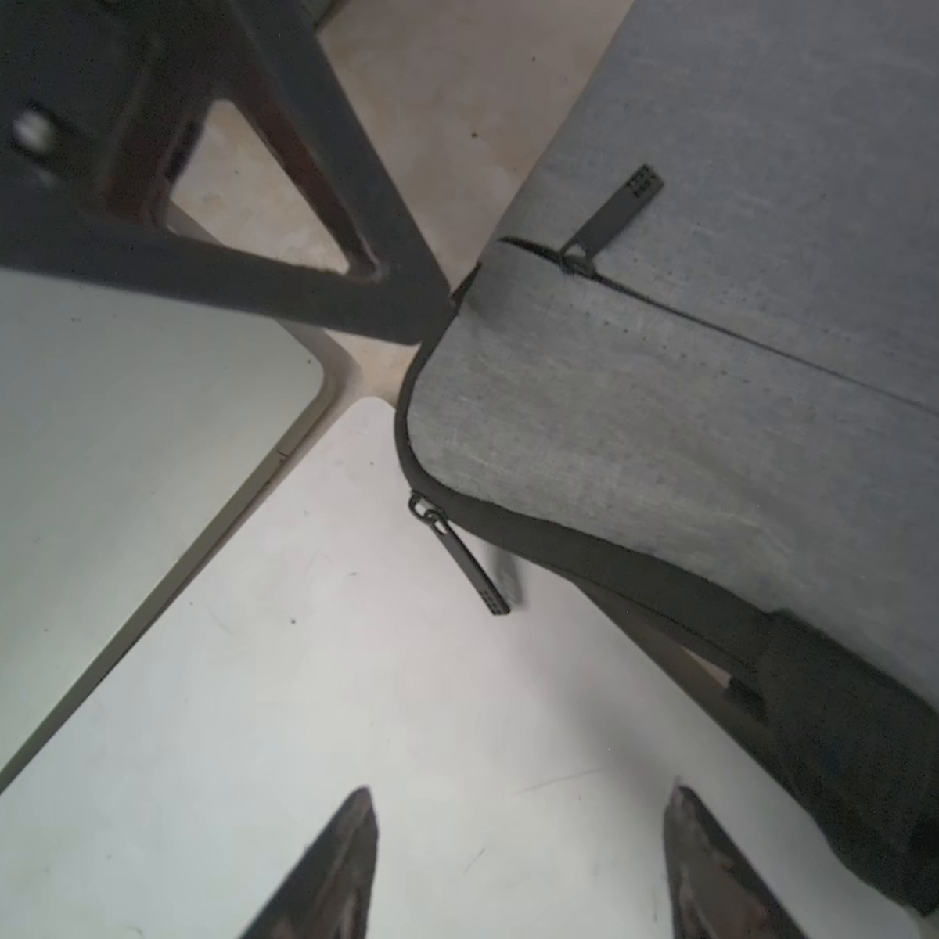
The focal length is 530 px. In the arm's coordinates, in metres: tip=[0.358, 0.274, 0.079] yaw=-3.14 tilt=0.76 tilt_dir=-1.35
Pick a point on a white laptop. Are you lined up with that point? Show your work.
White laptop: pixel (307, 690)
Going straight down, the gripper lands at: (566, 738)
Error right in the image: about -0.081 m
Error up in the image: about 0.010 m
Image right, in the arm's axes = (cos(yaw), sin(yaw)) = (cos(-3.14), sin(-3.14)) = (-1.000, -0.002)
Image up, in the arm's axes = (-sin(yaw), cos(yaw)) = (0.002, -1.000)
Move = error right * image right + error up * image up = -0.081 * (-1.000, -0.002) + 0.010 * (0.002, -1.000) = (0.081, -0.010) m
Target = tip + move = (0.358, 0.274) + (0.081, -0.010) = (0.439, 0.264) m
Length of the move = sqrt(0.081^2 + (-0.010)^2) = 0.082 m
Lined up (within 0.02 m)? 0.082 >= 0.02, so no
